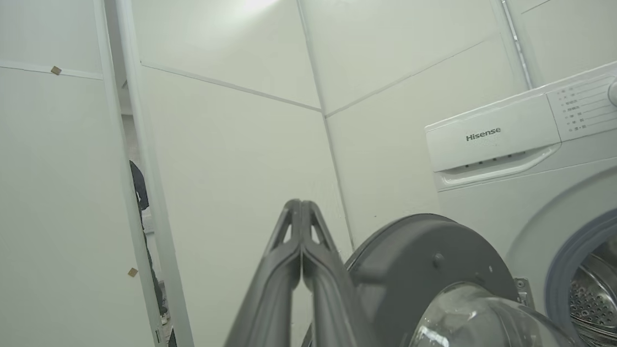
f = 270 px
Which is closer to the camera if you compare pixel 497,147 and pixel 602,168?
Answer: pixel 602,168
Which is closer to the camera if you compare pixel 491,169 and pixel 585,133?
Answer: pixel 585,133
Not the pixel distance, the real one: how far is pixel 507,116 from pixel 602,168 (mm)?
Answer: about 137 millimeters
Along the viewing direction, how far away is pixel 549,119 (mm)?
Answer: about 388 millimeters
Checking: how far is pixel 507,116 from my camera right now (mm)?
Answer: about 422 millimeters
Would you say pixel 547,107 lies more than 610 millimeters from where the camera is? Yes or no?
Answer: no
